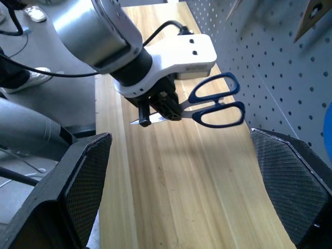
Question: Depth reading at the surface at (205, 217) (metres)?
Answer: 0.308 meters

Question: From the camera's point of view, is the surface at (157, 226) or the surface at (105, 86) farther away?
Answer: The surface at (105, 86)

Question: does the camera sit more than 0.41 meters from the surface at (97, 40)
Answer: No

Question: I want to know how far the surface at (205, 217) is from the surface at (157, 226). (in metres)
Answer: 0.074 meters

